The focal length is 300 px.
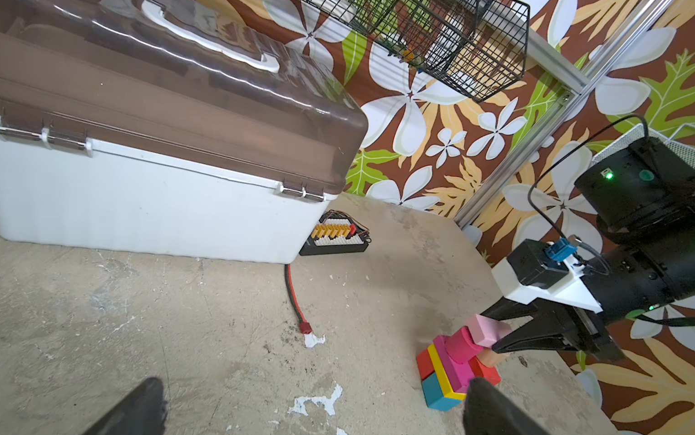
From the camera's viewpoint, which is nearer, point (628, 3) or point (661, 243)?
point (661, 243)

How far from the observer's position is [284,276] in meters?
0.409

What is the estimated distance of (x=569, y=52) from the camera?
2.272 ft

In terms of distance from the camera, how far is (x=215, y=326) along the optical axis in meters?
0.310

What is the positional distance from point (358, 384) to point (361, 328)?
2.97 inches

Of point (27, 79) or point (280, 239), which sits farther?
point (280, 239)

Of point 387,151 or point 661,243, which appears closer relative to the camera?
point 661,243

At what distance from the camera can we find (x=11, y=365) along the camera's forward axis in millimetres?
202

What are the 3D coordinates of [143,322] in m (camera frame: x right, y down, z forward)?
(-0.198, 0.095, 0.273)

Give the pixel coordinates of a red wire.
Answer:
(295,301)

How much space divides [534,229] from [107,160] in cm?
85.7

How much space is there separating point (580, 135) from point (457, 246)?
349mm

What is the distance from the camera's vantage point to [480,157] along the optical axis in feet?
2.669

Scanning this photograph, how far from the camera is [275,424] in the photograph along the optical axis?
10.84 inches

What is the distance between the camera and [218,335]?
0.304 meters

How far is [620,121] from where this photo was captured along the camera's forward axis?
0.694 metres

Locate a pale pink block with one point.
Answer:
(490, 328)

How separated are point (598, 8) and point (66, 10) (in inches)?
33.39

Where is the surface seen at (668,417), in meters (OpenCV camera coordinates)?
(0.535, 0.316, 0.570)
